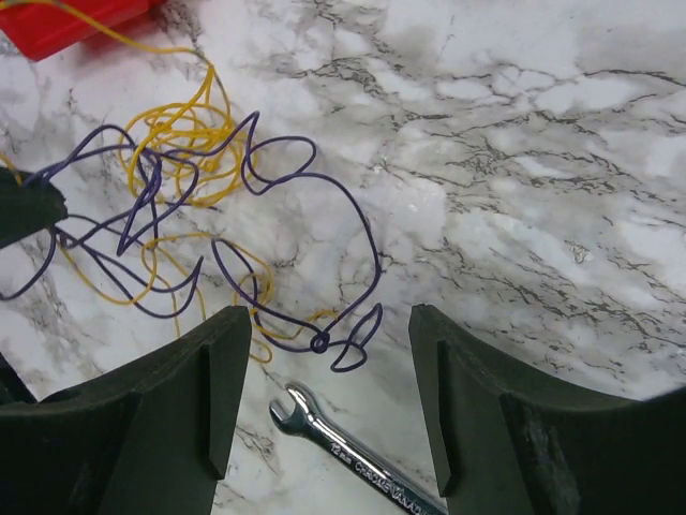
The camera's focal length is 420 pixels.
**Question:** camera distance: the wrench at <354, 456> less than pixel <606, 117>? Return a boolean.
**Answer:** False

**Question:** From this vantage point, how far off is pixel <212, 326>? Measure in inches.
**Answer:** 4.7 in from the camera.

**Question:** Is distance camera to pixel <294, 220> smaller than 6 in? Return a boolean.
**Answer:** False

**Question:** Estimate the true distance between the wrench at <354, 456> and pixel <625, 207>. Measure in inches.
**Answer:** Around 6.2 in, point to point.

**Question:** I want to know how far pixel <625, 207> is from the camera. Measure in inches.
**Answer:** Estimated at 6.2 in.

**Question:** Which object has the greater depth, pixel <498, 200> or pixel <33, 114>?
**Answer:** Pixel <33, 114> is deeper.

